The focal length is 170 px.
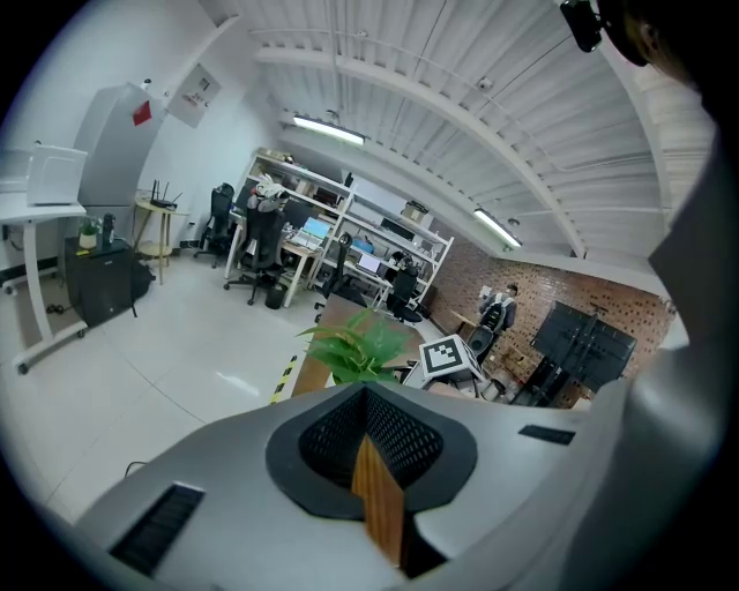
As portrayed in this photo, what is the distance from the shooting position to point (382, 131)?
7.167ft

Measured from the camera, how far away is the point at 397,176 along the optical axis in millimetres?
3065

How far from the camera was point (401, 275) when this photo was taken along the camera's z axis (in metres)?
2.805

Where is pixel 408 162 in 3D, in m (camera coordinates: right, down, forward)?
(0.799, -2.388, 2.736)

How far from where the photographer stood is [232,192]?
5.835 feet

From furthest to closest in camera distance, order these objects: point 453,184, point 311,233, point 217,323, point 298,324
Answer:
point 453,184 → point 311,233 → point 298,324 → point 217,323

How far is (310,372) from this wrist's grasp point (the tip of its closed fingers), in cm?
32.3

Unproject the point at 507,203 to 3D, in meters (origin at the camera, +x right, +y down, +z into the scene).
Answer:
(2.471, -1.523, 2.335)

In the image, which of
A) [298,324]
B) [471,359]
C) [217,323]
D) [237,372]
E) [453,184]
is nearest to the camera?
[471,359]

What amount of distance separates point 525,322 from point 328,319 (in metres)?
3.532

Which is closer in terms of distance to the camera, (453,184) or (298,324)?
(298,324)

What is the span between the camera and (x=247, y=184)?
244.2 cm

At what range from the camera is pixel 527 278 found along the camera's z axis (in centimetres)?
276.4

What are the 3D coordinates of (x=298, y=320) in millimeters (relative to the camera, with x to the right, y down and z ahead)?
(-777, 340, 1955)

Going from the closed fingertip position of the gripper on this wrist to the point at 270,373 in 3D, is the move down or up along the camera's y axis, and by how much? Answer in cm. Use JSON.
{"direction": "down", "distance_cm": 55.6}

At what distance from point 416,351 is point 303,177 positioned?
343.5cm

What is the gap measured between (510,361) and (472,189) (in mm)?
2963

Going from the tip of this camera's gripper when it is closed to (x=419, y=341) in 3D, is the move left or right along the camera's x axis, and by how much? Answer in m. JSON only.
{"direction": "right", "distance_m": 0.289}

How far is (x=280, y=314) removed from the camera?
6.122 ft

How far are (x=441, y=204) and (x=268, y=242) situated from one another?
10.955 feet

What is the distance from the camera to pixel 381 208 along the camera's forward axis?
2.841 meters

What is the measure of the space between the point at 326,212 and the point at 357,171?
1243 millimetres

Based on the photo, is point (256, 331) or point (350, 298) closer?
point (256, 331)

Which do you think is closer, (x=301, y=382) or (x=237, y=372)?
(x=301, y=382)

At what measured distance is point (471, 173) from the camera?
2.205 metres

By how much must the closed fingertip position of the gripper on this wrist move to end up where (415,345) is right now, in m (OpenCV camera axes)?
(0.238, 0.214, 0.705)

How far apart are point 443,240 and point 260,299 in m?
3.077
